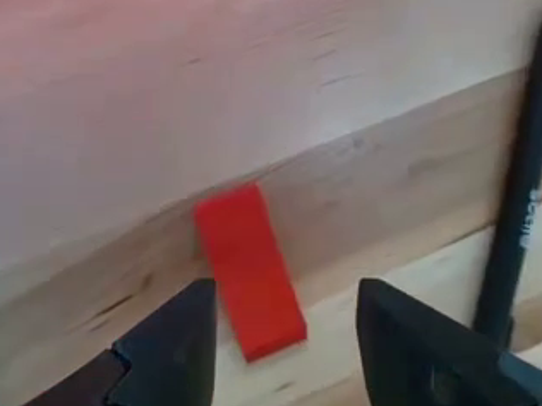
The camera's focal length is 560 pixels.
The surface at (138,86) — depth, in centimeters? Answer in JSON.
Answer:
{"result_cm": 15.2}
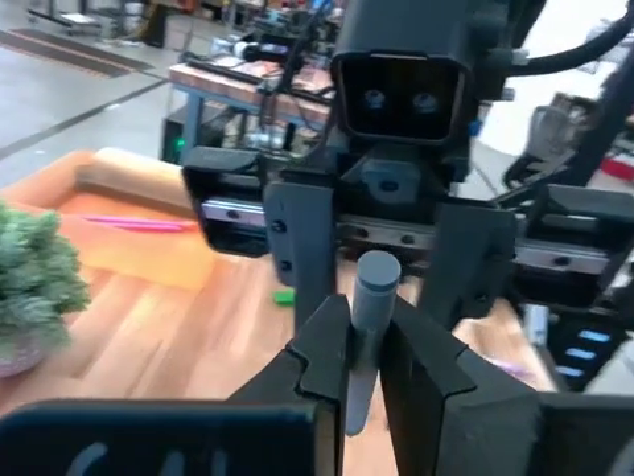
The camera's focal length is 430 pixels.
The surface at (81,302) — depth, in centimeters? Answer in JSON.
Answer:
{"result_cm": 37.3}
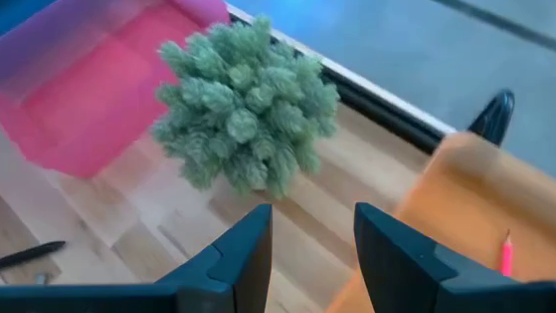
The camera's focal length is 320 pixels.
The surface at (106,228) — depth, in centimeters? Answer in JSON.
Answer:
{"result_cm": 33.3}
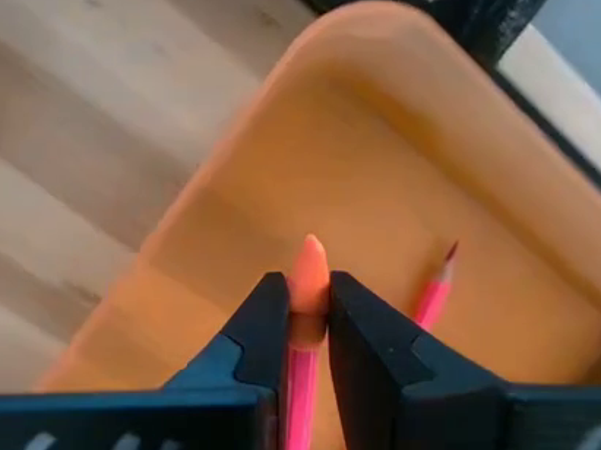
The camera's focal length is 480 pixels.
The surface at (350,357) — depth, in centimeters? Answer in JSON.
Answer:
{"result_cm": 8.6}
